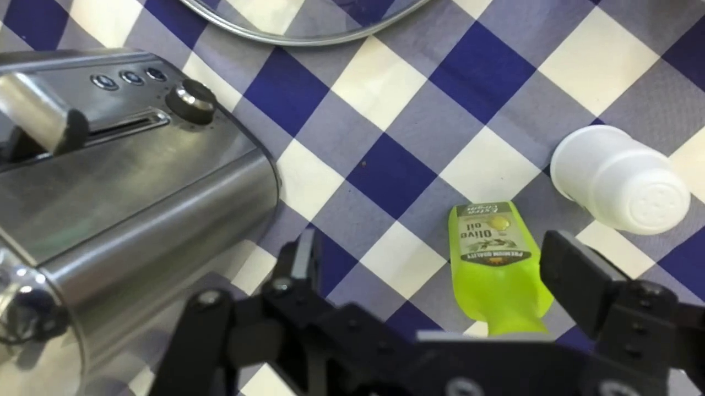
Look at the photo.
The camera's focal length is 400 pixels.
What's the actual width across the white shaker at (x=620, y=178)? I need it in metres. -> 0.04 meters.
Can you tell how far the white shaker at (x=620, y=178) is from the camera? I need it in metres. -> 0.17 meters.
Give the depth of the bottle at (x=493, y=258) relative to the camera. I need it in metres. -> 0.18 meters.
